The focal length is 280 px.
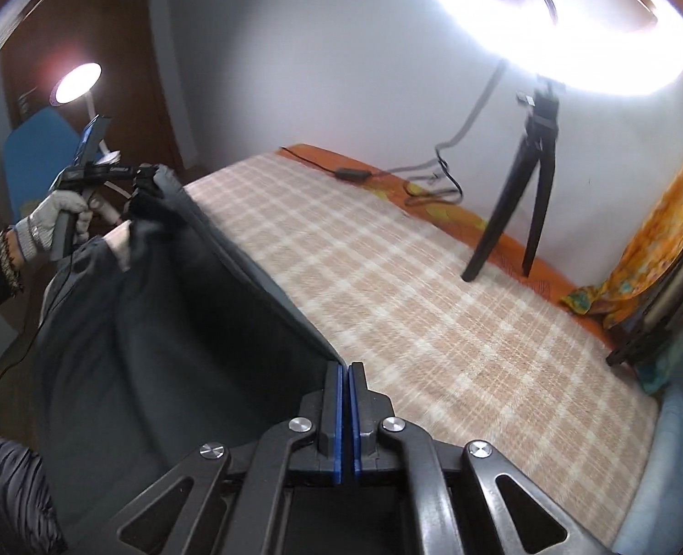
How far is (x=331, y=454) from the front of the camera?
66 mm

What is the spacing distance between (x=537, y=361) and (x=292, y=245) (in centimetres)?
28.7

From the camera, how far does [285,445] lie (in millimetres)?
65

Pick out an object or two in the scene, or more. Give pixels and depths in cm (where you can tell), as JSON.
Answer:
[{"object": "bright ring light", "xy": [565, 23]}, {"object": "black tripod", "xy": [544, 185], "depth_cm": 21.1}, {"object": "pants", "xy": [176, 321], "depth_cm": 22.8}, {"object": "blue chair", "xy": [34, 160]}, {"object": "bed", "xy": [428, 298], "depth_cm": 26.7}]

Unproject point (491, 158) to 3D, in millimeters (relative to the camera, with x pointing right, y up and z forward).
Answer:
(166, 134, 265)

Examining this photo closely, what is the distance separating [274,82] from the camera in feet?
1.684

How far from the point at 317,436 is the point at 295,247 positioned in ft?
0.873

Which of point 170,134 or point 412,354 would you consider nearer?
point 412,354

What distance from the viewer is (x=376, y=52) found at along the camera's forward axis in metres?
0.299

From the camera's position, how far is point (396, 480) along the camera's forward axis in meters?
0.061

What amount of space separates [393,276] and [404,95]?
9.58 inches

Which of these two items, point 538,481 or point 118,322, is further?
point 118,322

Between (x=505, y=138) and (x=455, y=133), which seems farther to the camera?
(x=455, y=133)

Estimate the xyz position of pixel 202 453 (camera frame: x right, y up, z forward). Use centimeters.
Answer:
(-3.7, -4.6, 5.9)

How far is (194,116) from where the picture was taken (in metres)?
1.142

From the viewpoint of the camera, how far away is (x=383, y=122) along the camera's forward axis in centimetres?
36.9

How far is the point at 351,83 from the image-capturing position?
14.53 inches

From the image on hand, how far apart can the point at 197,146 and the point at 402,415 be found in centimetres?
166.8
